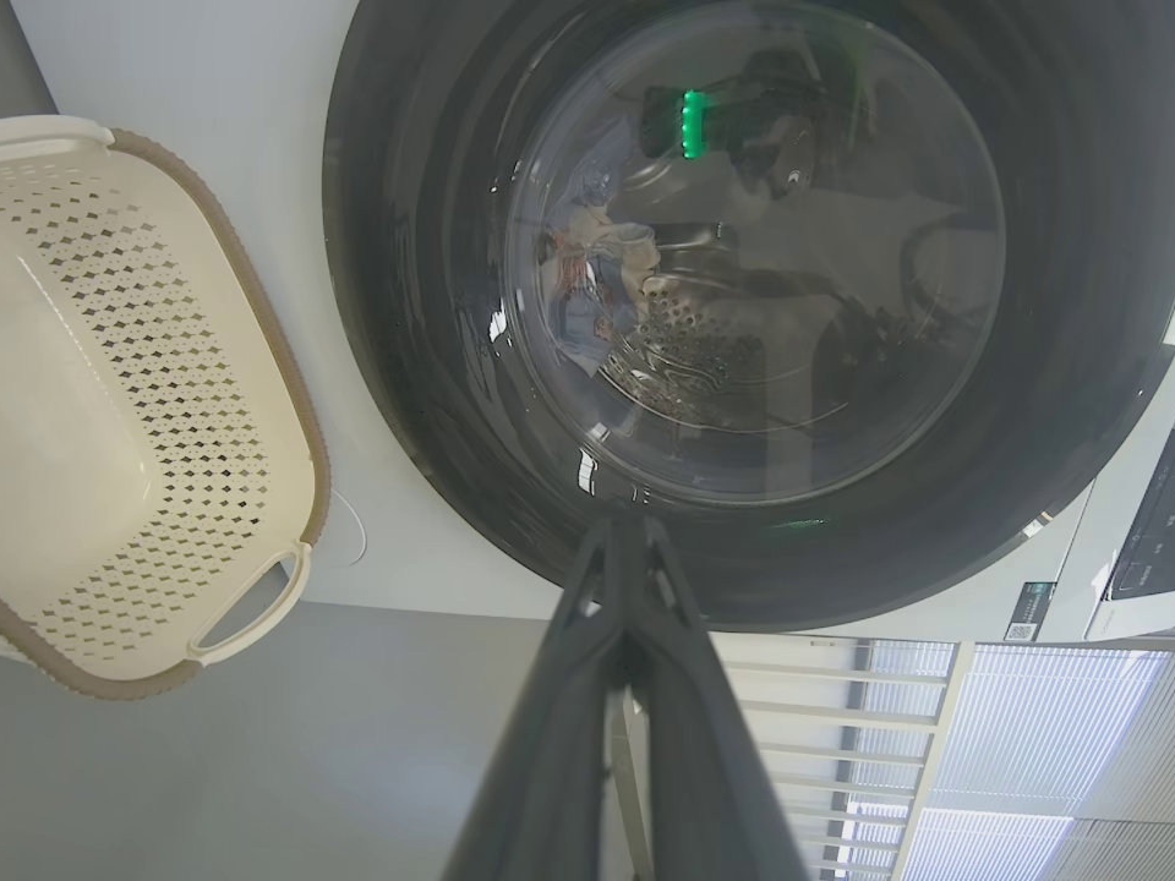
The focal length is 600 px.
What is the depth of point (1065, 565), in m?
0.42
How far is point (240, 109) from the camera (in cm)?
33.4
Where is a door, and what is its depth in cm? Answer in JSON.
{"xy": [410, 366], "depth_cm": 36.2}
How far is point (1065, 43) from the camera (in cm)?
25.3
